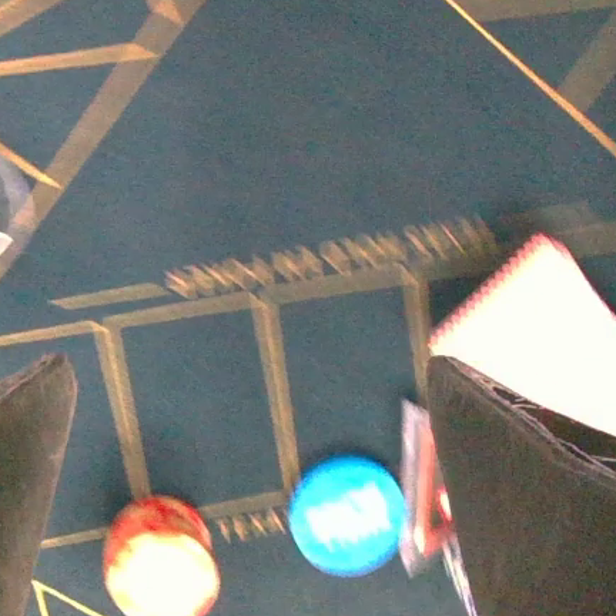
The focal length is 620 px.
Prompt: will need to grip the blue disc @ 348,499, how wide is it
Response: ~50 millimetres

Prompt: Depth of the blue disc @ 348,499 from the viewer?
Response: ~260 millimetres

